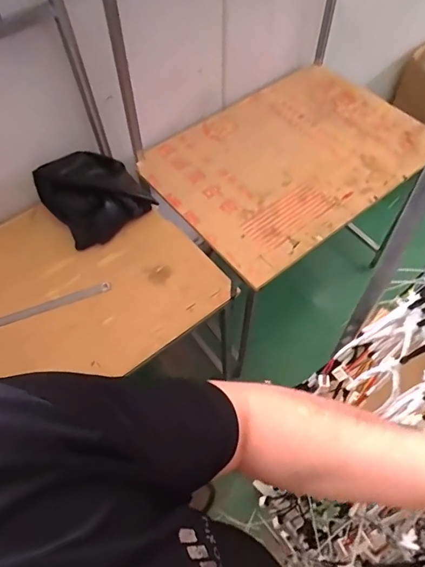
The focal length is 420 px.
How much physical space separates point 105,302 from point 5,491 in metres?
0.847

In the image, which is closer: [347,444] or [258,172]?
[347,444]

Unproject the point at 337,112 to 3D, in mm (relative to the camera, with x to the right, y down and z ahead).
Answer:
(434, -595, 1457)

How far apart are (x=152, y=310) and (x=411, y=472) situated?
74.6cm

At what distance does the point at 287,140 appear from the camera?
4.418ft

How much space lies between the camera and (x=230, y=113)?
1.396 m

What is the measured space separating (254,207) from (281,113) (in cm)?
42.1

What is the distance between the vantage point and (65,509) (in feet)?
0.730

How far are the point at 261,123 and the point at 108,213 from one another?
2.023 feet

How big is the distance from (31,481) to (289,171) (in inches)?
48.07

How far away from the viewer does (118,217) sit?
1.105m

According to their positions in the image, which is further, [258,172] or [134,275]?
[258,172]

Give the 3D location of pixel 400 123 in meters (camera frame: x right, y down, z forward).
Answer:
(0.645, -0.549, 1.433)

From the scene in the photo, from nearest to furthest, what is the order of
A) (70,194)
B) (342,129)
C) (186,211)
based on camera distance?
(70,194) < (186,211) < (342,129)

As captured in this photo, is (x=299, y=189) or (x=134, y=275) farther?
(x=299, y=189)

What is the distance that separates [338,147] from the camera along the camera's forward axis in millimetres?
1383

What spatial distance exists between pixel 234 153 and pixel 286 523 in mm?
1050

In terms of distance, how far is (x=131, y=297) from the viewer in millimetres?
1046

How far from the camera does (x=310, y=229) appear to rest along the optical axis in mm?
1182

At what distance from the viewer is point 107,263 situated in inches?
43.00

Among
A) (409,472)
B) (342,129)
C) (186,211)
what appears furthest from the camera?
(342,129)

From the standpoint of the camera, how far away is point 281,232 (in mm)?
1168

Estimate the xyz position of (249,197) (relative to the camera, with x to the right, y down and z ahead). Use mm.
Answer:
(109, -251, 1228)
